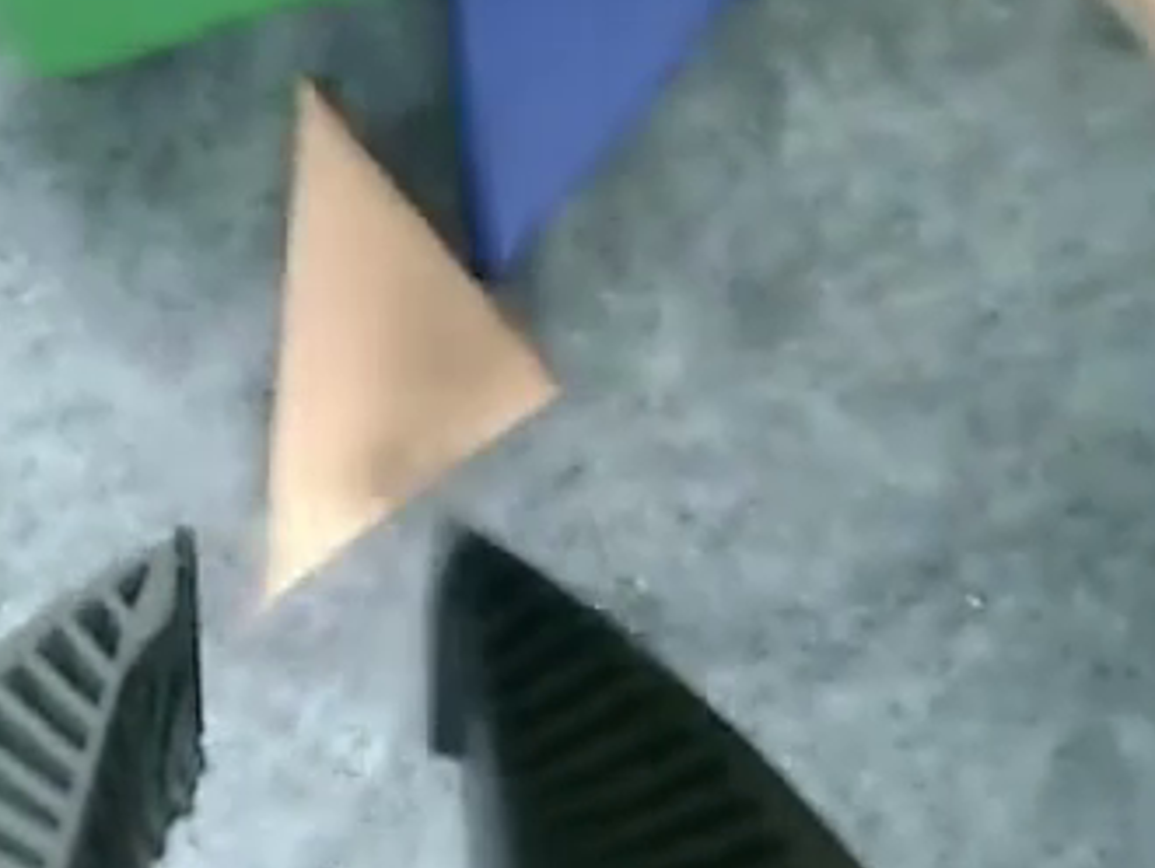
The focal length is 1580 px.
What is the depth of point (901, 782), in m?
0.17
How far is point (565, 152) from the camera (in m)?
0.13
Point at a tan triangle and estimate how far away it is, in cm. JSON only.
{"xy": [379, 355], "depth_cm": 14.5}
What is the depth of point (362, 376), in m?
0.15
